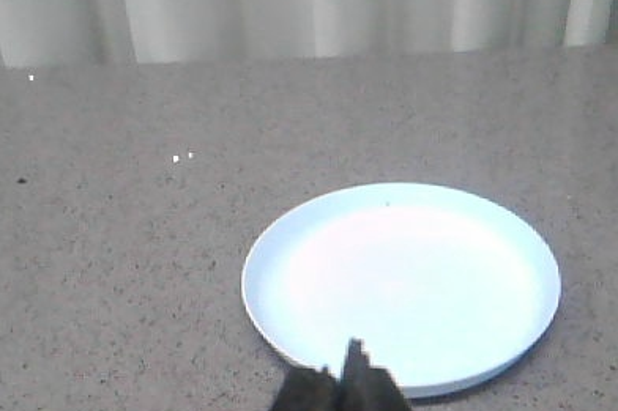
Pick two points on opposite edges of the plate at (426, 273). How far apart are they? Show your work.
Actual size ≈ 18.2 cm
Opposite edges: (256, 242), (546, 326)
Size in the image = sqrt((546 - 256)^2 + (326 - 242)^2) = 302 px
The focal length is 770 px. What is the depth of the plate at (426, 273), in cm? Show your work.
Depth = focal length * actual size / size in the image = 770 * 18.2 / 302 = 46.4 cm
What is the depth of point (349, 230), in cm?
51.6
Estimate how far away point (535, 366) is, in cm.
41.8
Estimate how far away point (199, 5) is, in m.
0.72
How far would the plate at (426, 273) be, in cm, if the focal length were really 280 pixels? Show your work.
Depth = focal length * actual size / size in the image = 280 * 18.2 / 302 = 16.9 cm
